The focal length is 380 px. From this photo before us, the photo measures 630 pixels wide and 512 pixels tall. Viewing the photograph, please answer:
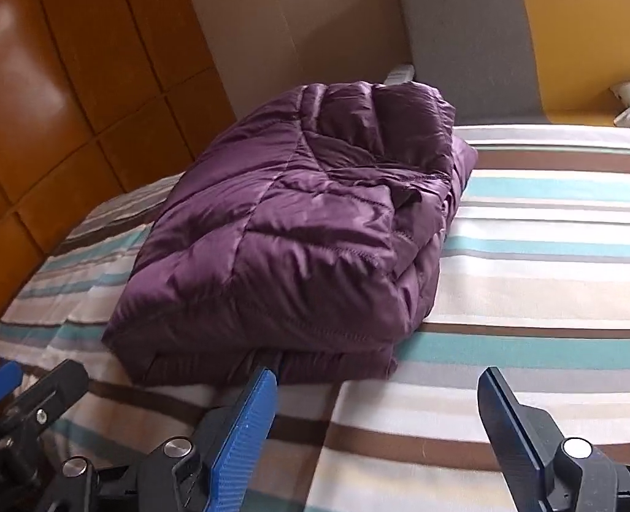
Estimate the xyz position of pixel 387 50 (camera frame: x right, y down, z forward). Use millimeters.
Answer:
(259, -826, 1329)

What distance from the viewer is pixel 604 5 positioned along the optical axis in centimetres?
68.2

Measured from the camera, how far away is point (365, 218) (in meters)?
0.18

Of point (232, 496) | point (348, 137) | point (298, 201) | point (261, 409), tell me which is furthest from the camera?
point (348, 137)

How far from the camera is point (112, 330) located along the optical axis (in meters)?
0.23

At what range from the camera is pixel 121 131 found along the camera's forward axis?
118.9 centimetres

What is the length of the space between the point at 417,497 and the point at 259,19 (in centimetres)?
174.8

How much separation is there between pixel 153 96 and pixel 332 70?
0.74m

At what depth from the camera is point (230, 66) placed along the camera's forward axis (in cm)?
162.1

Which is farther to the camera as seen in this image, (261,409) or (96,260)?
(96,260)

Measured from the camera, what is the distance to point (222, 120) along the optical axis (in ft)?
5.57

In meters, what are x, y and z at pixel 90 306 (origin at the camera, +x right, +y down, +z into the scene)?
(-0.317, 0.063, 0.458)

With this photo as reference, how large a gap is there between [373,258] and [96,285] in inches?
19.40

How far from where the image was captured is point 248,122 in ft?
1.15

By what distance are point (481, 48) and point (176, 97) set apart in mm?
1183

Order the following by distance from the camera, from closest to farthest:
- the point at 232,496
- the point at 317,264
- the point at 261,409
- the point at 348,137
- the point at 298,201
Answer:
the point at 232,496 < the point at 261,409 < the point at 317,264 < the point at 298,201 < the point at 348,137

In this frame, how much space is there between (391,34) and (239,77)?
74.5 centimetres

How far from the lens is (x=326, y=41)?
1.40 meters

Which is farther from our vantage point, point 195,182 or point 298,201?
point 195,182

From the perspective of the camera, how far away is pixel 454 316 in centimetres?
23.6

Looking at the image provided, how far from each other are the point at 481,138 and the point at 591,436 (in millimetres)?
393

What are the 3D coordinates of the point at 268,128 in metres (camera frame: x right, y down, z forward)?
(-0.043, -0.111, 0.317)

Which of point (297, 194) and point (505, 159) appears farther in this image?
point (505, 159)
